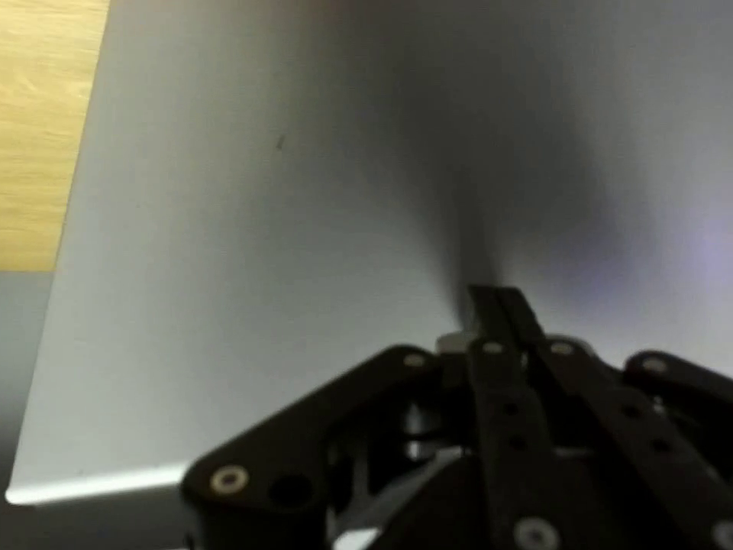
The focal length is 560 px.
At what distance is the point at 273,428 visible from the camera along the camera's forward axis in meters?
0.099

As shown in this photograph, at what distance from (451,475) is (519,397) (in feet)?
0.067

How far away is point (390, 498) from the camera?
119 millimetres

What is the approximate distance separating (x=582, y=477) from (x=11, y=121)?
0.508m

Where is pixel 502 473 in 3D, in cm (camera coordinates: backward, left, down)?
(-8.3, -2.0, 3.0)

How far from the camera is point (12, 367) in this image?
0.620 meters

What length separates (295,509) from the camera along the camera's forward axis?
3.42 inches

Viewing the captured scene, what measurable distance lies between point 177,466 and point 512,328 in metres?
0.096

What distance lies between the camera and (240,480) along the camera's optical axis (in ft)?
0.286

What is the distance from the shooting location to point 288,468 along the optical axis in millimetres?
90

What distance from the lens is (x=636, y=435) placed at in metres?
0.094

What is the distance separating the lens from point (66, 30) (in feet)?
1.273

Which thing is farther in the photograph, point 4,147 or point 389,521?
point 4,147

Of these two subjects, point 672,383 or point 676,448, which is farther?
point 672,383

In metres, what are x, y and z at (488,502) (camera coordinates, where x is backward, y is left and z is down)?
(-0.076, -0.017, 0.031)

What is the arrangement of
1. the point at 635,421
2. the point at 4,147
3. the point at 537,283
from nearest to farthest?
1. the point at 635,421
2. the point at 537,283
3. the point at 4,147

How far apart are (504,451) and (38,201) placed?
1.889ft

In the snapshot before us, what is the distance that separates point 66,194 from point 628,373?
21.66 inches

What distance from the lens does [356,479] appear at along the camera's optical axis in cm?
11.1

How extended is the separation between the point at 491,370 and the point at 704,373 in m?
0.047

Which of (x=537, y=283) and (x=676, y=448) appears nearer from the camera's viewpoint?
(x=676, y=448)

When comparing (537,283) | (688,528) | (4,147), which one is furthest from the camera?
(4,147)

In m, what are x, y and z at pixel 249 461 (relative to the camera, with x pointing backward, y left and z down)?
(-0.091, 0.019, 0.030)
